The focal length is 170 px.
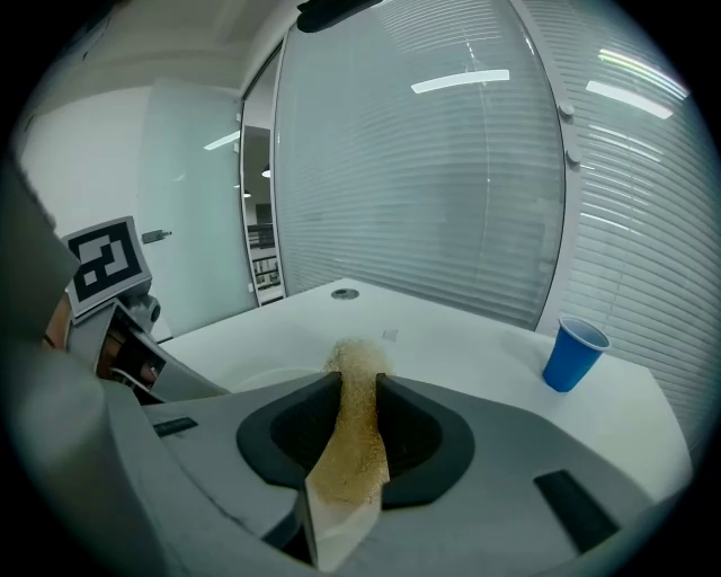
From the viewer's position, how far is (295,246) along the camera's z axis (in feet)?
2.48

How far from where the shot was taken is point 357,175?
44.5 cm

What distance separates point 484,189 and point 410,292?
29.3 centimetres

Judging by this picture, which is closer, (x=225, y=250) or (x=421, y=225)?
(x=421, y=225)

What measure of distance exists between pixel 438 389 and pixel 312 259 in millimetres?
685

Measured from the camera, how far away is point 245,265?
61.55 inches

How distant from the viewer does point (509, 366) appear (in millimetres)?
168

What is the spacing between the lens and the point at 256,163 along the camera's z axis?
2.45 meters

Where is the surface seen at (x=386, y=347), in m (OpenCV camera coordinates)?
(0.034, 0.083, 0.225)

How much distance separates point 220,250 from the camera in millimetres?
1334

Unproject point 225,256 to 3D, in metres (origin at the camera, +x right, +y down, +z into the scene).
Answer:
(-1.325, -0.301, 1.388)

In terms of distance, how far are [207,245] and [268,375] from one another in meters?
1.76

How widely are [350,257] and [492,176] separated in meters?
0.43

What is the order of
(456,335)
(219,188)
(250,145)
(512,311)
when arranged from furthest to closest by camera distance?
1. (250,145)
2. (219,188)
3. (512,311)
4. (456,335)

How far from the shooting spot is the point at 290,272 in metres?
0.86

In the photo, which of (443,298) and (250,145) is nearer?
(443,298)

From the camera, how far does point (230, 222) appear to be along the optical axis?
4.424ft

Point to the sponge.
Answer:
[358,389]
